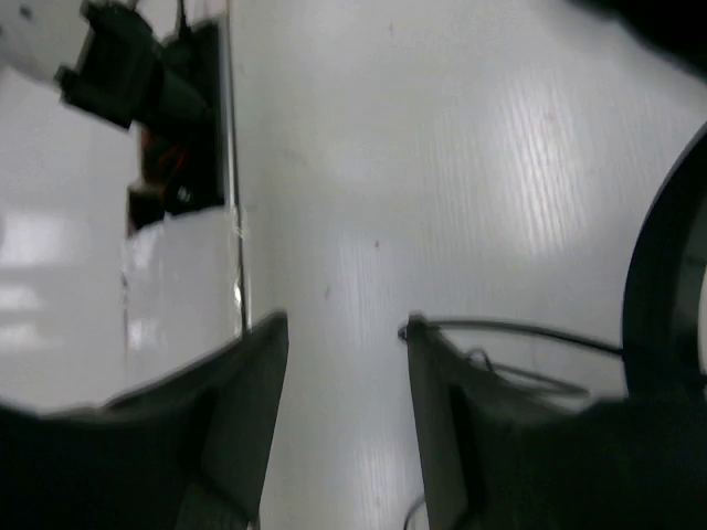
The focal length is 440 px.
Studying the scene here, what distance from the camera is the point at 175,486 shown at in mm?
63

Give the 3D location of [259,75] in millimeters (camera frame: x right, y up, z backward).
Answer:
(-99, 177, -410)

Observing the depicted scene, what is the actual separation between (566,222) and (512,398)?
0.819ft

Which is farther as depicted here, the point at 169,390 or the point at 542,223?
the point at 542,223

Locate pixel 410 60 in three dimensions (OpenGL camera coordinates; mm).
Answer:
(38, 163, -349)

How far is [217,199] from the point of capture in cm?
40.7

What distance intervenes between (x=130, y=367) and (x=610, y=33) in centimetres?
49.9

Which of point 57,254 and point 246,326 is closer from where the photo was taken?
point 246,326

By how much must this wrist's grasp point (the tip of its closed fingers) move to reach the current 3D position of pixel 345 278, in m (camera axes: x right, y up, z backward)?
(-0.009, 0.005, -0.204)

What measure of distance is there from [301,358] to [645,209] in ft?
0.90

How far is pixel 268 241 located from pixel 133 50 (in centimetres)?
17.8

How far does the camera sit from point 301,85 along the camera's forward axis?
0.39 meters

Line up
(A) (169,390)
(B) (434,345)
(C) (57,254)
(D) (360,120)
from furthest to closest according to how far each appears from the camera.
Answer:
(C) (57,254)
(D) (360,120)
(B) (434,345)
(A) (169,390)

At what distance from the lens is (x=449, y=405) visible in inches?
3.04

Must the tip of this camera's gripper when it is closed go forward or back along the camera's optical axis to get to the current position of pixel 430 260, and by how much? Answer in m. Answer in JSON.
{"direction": "forward", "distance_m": 0.178}

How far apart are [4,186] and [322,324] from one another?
50.3 cm

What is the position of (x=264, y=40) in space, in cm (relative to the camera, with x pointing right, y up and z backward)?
(-9.4, 21.2, -41.2)

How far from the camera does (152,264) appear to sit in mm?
436

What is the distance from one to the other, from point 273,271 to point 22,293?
36.5 centimetres

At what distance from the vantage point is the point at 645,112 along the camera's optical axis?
27.9 cm

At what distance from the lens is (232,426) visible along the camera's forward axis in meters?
0.09

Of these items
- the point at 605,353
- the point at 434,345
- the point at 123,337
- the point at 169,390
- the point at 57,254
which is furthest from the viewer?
the point at 57,254

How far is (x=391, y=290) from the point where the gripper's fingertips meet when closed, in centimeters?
18.9

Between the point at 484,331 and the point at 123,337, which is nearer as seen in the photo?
the point at 484,331

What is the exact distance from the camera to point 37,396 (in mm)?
490

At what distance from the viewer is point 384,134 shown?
352 mm

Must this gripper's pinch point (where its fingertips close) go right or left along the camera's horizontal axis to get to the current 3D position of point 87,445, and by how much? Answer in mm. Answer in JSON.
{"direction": "left", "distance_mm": 24}
